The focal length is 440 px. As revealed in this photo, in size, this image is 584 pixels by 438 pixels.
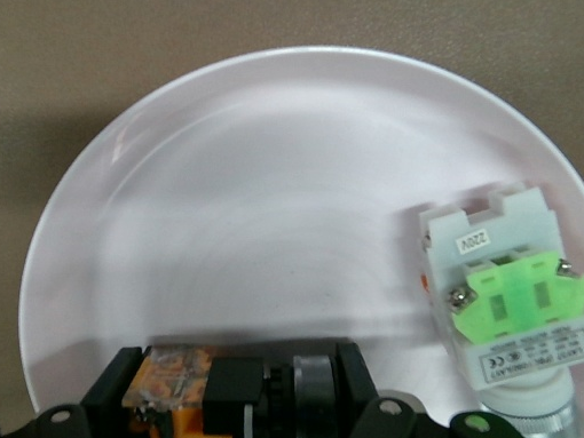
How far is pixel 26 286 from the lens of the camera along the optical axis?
0.13 metres

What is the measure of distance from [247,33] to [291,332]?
0.10m

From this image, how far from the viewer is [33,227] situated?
0.14 m

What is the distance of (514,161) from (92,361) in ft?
0.49

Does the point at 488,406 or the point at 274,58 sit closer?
the point at 274,58

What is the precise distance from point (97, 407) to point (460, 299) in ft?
0.34

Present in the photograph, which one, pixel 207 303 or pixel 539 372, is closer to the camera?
pixel 539 372

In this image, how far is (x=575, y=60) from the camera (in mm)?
136

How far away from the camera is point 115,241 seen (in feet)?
0.46

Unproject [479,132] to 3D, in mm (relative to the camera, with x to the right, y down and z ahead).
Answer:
(54, -25, 130)

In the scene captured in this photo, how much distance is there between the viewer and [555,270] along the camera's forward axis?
121 millimetres

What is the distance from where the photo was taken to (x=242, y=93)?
0.421 feet

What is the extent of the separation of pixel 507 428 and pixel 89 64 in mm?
151

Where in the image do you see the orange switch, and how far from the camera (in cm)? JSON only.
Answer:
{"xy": [198, 406], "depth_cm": 12.4}

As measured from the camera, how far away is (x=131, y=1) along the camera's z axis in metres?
0.13

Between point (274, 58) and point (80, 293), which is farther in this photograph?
point (80, 293)

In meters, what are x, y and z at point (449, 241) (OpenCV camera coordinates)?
(0.044, 0.006, 0.128)

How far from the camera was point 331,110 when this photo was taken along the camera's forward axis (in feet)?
0.44
